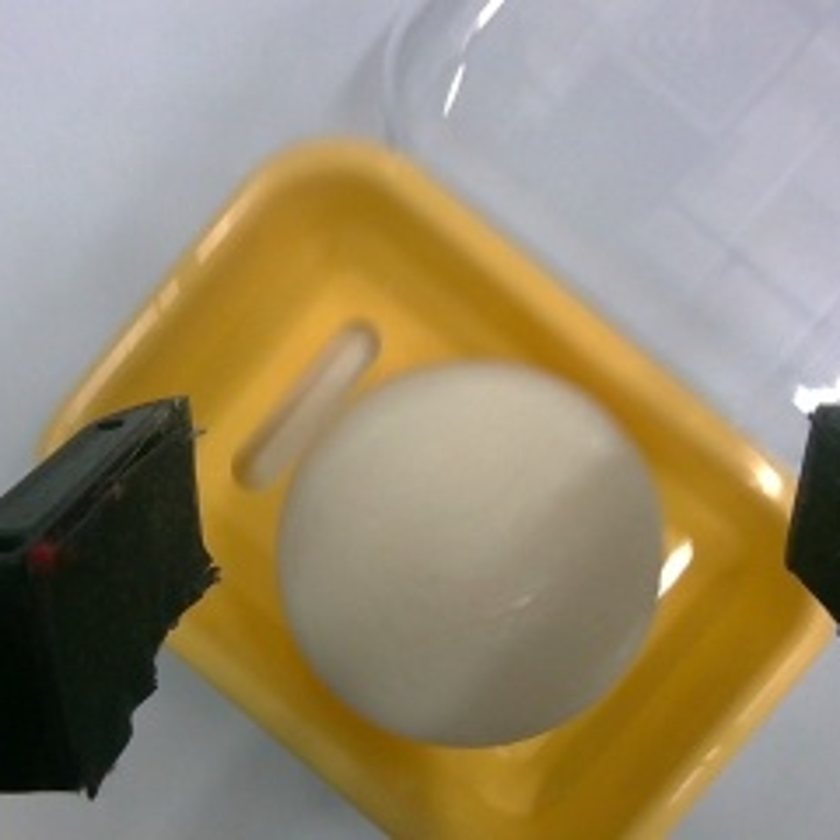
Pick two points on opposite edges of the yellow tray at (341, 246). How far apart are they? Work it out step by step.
Actual size ≈ 12.8 cm
Edge pixels: (157, 290), (718, 764)
Apparent size = √((718 - 157)² + (764 - 290)²) = 734 px
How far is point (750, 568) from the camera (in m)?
0.148
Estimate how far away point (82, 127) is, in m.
0.168
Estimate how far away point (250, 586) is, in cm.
16.2
